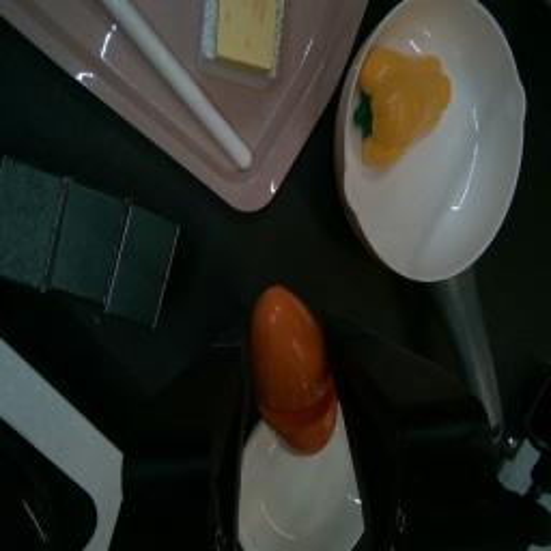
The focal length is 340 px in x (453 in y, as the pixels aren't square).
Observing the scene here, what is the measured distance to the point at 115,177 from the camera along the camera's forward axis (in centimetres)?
14.6

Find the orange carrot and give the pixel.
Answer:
[293, 369]

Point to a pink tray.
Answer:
[130, 54]

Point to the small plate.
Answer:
(291, 498)

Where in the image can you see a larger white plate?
(474, 205)
